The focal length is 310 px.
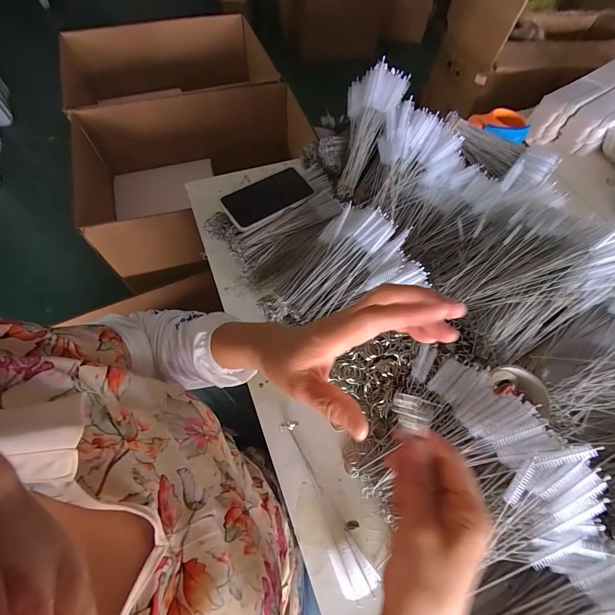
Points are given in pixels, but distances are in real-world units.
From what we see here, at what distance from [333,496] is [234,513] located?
0.593 feet

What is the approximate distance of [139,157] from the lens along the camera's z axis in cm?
103.3

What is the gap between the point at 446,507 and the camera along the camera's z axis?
205 mm

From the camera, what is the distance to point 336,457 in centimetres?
42.2

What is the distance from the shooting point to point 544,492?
312 mm

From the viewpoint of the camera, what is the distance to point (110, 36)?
1042mm

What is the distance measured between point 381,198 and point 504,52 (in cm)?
62.5

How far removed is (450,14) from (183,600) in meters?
1.315

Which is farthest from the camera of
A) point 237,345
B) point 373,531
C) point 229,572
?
point 373,531

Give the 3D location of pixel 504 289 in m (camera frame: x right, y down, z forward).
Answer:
(0.275, -0.025, 0.440)

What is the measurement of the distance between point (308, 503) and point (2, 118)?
2253 millimetres

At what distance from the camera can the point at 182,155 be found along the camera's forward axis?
1.054 metres

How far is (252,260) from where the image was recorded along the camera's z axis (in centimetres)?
51.9

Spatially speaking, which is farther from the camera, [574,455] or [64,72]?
[64,72]

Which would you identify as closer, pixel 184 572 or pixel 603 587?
pixel 184 572

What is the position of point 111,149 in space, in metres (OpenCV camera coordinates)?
(-0.620, -0.500, 0.993)

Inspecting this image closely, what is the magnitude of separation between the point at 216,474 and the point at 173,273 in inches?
27.94

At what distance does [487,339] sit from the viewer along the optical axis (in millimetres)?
432

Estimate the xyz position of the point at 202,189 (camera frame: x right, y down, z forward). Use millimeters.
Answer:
(-206, -232, 619)

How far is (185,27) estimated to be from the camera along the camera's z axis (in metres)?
1.086

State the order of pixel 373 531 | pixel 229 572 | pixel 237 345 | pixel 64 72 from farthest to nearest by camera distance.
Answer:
pixel 64 72 → pixel 373 531 → pixel 237 345 → pixel 229 572

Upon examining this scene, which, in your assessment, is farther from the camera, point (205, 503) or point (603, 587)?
point (603, 587)

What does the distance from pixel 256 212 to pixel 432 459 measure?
1.465 ft
